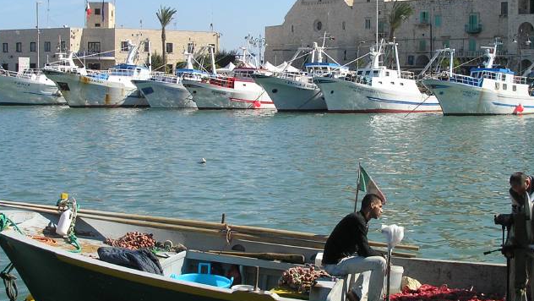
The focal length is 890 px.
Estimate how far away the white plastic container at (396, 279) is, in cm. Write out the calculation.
Endpoints: (397, 265), (394, 294)
True span: about 31.3 cm
Span in pixels = sqrt((397 - 394)^2 + (294 - 265)^2) = 29 px
Depth = focal length * true span / span in pixels = 890 * 31.3 / 29 = 960.6 cm
